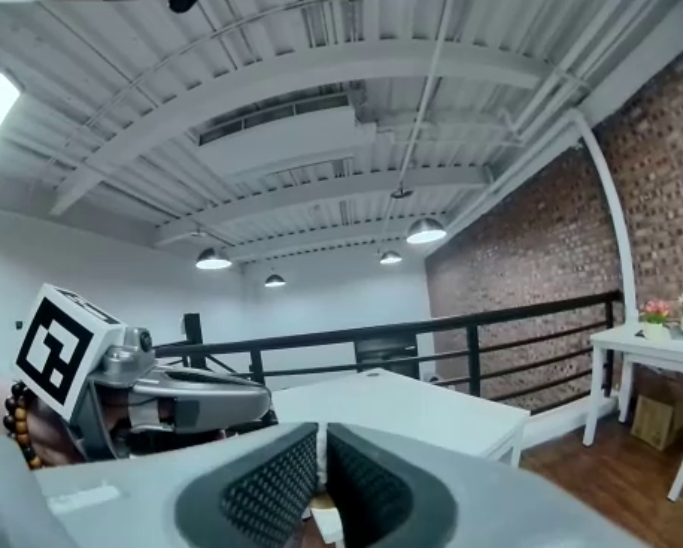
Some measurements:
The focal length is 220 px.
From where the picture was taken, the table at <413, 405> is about 67 cm away.
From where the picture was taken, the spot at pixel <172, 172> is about 226 cm away.
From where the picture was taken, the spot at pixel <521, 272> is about 272 cm away.
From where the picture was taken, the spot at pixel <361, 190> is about 316 cm away.
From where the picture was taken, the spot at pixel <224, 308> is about 505 cm away.
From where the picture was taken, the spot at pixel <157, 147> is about 183 cm away.
